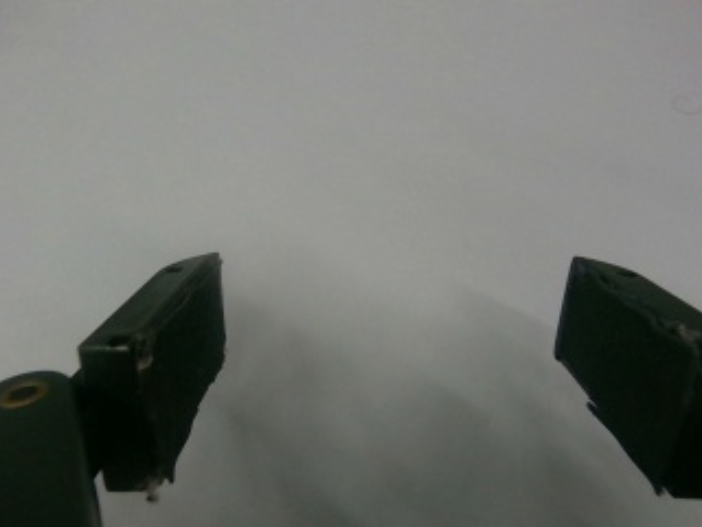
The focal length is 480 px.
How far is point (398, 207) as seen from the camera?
6.69 inches

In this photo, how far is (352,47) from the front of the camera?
22.3 centimetres

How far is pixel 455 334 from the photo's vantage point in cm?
14.5

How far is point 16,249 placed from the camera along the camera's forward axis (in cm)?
13.8

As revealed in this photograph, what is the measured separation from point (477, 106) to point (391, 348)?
125mm

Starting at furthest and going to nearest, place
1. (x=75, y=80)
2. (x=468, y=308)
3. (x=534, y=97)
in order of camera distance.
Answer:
1. (x=534, y=97)
2. (x=75, y=80)
3. (x=468, y=308)

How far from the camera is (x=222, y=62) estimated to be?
7.97 inches

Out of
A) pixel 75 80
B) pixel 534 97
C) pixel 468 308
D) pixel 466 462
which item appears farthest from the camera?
pixel 534 97

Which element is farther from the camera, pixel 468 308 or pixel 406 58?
pixel 406 58

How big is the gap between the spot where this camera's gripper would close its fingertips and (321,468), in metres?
0.047

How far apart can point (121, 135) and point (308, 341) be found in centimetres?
10.3

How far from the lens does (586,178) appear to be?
0.193 metres

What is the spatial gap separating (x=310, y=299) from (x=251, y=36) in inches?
5.50

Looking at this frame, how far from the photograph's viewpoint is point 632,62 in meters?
0.251

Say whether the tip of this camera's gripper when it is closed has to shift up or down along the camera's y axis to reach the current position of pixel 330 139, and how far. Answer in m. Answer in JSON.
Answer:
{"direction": "up", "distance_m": 0.054}

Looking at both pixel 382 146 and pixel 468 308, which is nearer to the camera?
pixel 468 308

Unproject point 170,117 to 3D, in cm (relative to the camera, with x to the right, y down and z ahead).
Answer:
(-6.8, -5.5, 17.8)

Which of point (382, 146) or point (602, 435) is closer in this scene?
point (602, 435)

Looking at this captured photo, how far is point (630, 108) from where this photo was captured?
0.227 meters

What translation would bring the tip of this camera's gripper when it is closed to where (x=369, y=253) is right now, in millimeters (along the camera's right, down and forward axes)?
(-1, -10, 44)

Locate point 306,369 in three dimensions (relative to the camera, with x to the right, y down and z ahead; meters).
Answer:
(-0.012, 0.029, 0.132)

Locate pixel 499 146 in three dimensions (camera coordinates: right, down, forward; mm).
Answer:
(61, -48, 197)

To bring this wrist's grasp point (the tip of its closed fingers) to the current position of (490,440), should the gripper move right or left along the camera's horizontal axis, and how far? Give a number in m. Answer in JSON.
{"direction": "right", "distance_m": 0.030}

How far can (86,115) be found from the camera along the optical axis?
17.3 centimetres

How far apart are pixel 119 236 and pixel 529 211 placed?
142 mm

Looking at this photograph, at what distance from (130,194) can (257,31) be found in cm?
11.0

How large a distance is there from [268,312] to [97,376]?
0.252 ft
